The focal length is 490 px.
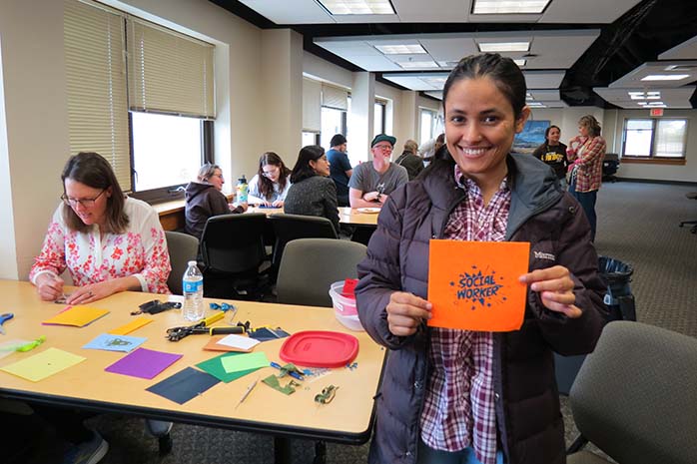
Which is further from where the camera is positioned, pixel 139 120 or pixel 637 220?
pixel 637 220

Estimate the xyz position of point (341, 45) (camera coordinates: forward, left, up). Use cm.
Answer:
(646, 10, 246)

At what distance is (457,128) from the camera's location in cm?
107

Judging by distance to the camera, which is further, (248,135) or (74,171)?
(248,135)

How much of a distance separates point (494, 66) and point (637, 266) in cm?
565

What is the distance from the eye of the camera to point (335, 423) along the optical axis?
1229 millimetres

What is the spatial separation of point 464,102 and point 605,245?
6604 mm

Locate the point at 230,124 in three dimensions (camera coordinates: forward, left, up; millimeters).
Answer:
(5371, 1295, 1180)

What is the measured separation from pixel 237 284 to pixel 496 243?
10.1 ft

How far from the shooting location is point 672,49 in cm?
648

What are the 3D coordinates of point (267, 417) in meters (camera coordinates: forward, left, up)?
(1.25, 0.21, -0.47)

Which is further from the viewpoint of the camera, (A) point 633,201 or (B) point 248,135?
(A) point 633,201

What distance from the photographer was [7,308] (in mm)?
1972

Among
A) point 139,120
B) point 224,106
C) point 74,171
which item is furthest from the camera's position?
point 224,106

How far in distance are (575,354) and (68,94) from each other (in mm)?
3599

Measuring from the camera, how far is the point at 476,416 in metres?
1.05

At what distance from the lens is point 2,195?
2748mm

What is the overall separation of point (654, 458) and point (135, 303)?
74.6 inches

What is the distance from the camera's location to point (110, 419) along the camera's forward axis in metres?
2.49

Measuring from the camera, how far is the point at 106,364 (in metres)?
1.52

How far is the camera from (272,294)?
169 inches

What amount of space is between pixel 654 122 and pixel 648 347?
61.3ft

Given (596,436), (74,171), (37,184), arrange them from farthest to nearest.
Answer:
1. (37,184)
2. (74,171)
3. (596,436)
